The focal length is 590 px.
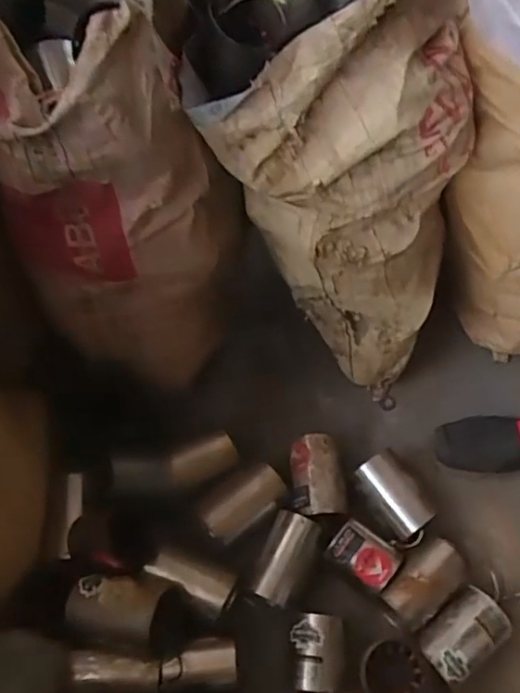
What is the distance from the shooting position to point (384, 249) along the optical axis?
83.6cm

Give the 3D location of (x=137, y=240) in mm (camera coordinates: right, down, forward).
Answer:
(-151, -129, 789)

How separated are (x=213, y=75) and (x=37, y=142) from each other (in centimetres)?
23.3

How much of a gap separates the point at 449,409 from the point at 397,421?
0.103m

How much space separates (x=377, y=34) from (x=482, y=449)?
0.628 metres

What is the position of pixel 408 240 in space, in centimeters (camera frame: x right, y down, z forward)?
(21.0, -14.4, 83.5)

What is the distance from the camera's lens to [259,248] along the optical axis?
94.4 centimetres

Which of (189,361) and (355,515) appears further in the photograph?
(189,361)

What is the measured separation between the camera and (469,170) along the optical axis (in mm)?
865

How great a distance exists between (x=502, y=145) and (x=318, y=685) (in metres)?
0.787

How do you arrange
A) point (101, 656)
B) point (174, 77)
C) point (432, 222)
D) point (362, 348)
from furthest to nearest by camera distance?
point (362, 348), point (432, 222), point (101, 656), point (174, 77)

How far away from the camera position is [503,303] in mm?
1010

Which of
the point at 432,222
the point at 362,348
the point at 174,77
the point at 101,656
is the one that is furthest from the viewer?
the point at 362,348

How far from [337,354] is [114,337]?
1.250 feet

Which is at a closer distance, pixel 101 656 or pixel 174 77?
pixel 174 77

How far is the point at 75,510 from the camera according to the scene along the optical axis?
0.897 m

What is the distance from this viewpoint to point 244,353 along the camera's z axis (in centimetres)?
110.6

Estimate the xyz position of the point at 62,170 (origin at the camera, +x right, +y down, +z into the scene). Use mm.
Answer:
(-210, -186, 690)

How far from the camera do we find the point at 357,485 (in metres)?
0.930

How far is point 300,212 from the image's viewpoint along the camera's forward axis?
2.640 ft

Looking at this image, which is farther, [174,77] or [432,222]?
[432,222]

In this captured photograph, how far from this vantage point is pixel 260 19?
795 millimetres

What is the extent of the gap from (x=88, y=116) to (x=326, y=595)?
2.478 feet
